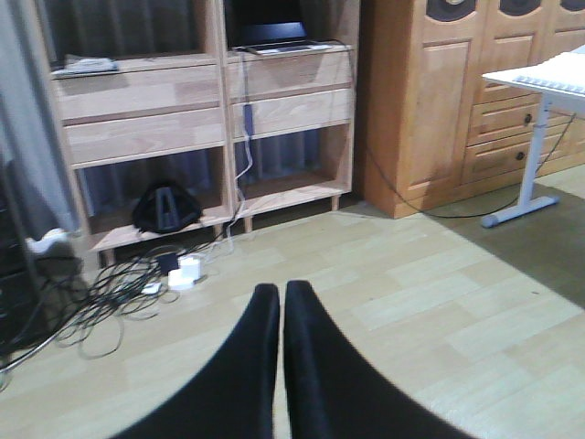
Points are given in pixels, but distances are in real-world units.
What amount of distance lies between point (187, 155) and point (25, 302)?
959 mm

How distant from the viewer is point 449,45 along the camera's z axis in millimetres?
1824

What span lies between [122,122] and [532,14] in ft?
5.795

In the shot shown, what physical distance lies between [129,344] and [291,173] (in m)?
1.216

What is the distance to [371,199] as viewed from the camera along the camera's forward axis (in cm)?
220.8

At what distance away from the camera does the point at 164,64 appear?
155.7cm

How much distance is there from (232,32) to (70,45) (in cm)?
64.0

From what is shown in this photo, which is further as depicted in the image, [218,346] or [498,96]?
[498,96]

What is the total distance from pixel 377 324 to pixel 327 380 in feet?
4.820

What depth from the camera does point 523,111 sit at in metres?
2.197

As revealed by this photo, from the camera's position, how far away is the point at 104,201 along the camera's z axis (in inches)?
79.31

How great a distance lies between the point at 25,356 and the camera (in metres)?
1.380

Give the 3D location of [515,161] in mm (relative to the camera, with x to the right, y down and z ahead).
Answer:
(1189, -198, 2325)

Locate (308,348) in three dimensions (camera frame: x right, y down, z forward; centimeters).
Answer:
(0.5, 2.7, 8.3)

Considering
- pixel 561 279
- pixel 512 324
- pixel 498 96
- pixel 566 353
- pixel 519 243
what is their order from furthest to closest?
pixel 498 96 → pixel 519 243 → pixel 561 279 → pixel 512 324 → pixel 566 353

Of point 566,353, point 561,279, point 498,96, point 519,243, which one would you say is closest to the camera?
point 566,353

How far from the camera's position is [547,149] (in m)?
2.335

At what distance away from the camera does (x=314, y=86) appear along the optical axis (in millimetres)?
1829

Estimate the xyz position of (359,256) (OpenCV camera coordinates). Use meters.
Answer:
(0.312, 0.227, 1.816)

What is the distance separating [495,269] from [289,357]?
1821 mm

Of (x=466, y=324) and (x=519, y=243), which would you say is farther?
(x=519, y=243)

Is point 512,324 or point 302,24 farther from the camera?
point 302,24

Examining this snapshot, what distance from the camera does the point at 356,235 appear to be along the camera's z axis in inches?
77.39
